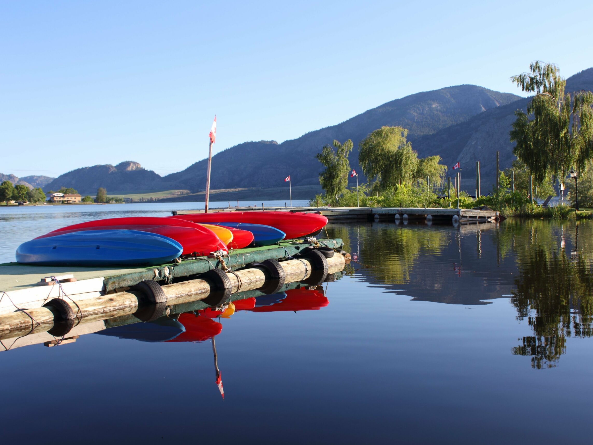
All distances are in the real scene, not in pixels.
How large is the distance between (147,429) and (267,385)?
146cm

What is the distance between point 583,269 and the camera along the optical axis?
45.2 ft

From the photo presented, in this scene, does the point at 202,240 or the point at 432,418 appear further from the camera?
the point at 202,240

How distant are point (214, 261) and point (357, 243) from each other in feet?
40.3

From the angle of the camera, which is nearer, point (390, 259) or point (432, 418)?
point (432, 418)

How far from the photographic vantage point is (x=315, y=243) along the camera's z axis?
16885mm

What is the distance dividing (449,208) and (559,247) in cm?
2229

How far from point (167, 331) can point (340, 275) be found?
23.1 ft

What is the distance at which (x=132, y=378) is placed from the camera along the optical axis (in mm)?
6132

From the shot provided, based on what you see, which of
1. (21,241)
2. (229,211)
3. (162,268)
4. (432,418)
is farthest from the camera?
(229,211)

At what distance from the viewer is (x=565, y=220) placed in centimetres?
3470

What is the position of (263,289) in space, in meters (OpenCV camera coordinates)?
(-0.78, 1.58, 12.59)

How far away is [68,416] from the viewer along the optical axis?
5.11 m

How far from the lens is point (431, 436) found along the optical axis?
14.8 feet

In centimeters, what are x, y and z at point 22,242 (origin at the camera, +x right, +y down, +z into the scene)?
(-1467, 107, 2863)

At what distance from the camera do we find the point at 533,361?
21.1ft

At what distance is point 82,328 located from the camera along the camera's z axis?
28.0 feet

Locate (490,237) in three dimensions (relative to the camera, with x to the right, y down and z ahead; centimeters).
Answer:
(906, 69, 2474)

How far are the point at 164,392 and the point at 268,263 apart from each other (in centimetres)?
805

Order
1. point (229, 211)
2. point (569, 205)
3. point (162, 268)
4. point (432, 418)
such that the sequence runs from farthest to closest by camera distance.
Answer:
point (569, 205) → point (229, 211) → point (162, 268) → point (432, 418)

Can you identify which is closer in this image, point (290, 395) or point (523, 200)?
point (290, 395)

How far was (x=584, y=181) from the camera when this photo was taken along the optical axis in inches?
1888

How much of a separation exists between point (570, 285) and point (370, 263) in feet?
21.4
